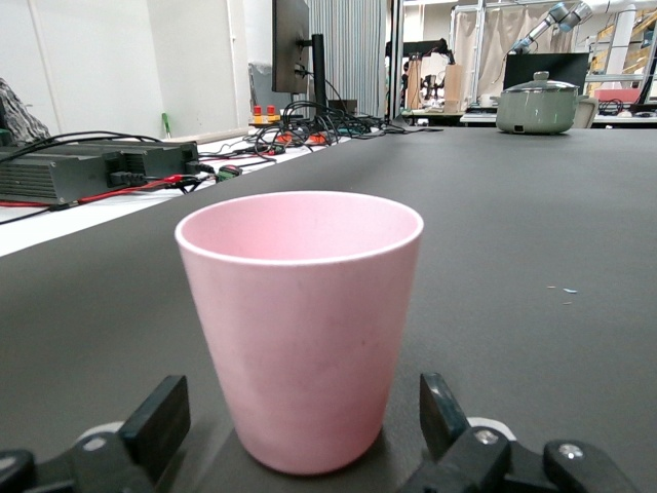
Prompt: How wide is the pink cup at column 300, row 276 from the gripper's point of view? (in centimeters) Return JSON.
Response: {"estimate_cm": 6.2}

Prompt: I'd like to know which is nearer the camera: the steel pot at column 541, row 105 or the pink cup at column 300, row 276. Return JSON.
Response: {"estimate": "pink cup"}

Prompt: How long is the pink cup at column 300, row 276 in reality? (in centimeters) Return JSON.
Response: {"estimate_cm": 9.8}

